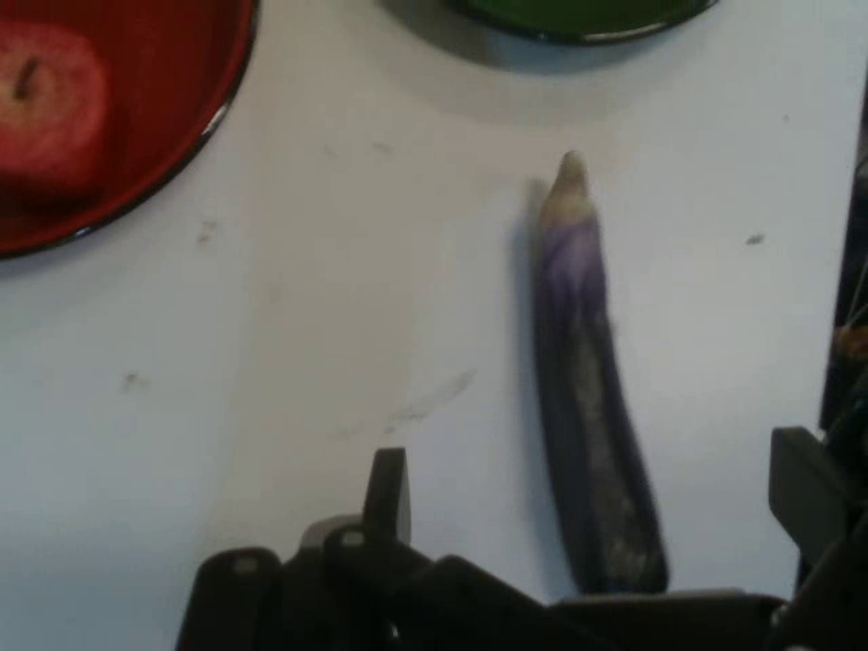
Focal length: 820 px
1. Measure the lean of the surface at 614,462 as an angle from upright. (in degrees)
77
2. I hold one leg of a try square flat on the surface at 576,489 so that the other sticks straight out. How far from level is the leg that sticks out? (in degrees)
32
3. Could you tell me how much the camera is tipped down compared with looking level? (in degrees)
81
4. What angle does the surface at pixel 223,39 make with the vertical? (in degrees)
36
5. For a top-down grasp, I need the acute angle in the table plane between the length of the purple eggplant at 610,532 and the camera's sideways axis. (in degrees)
80
